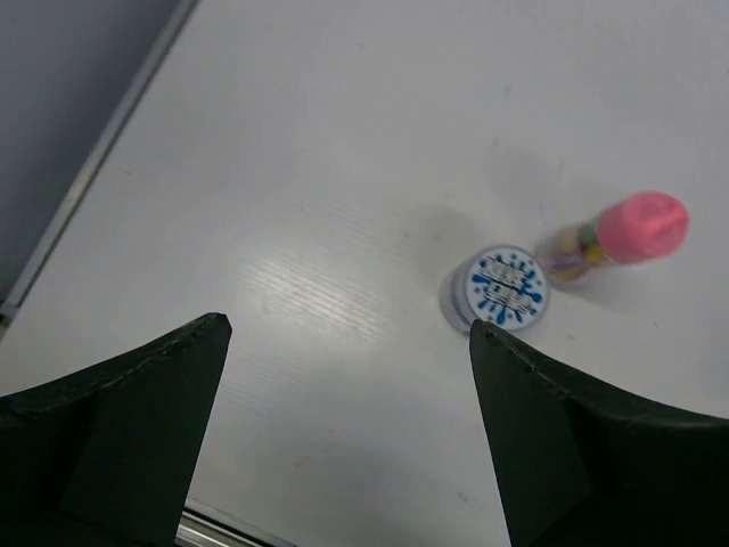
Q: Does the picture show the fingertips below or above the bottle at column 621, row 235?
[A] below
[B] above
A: A
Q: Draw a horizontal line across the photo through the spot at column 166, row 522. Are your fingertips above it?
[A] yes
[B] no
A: A
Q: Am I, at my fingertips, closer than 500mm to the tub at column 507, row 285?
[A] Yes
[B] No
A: A
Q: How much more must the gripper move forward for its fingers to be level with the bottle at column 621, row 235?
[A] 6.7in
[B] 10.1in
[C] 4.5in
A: C
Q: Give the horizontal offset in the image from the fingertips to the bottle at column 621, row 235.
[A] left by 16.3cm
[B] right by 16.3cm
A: B
